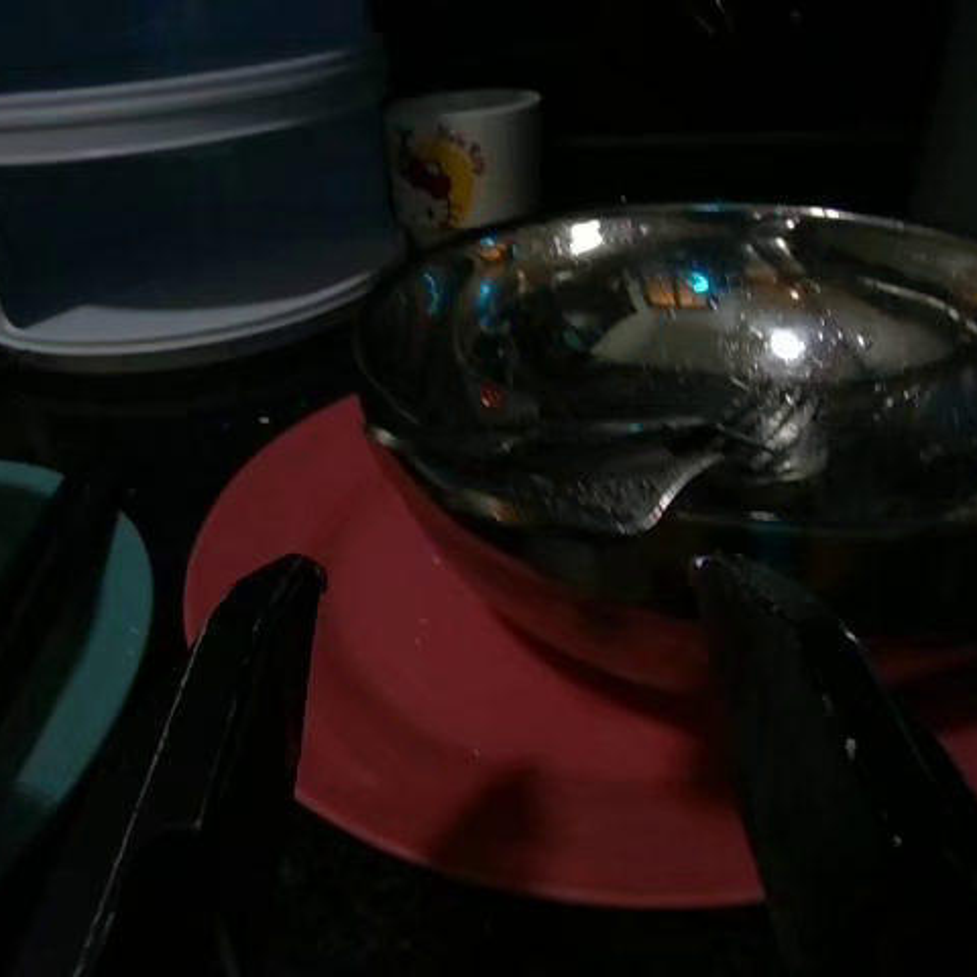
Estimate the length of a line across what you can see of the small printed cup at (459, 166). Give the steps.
True span ≈ 7.9 cm
Edge pixels: (392, 171), (539, 162)
Apparent span = √((539 - 392)² + (171 - 162)²) = 147 px
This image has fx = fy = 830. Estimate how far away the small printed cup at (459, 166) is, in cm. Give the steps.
Distance = focal length × true span / apparent span = 830 × 7.9 / 147 = 44.6 cm
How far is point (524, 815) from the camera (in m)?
0.152
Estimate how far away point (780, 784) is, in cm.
8.1
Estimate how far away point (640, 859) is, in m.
0.138
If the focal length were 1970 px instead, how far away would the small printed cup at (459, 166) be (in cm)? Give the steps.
Distance = focal length × true span / apparent span = 1970 × 7.9 / 147 = 105.9 cm
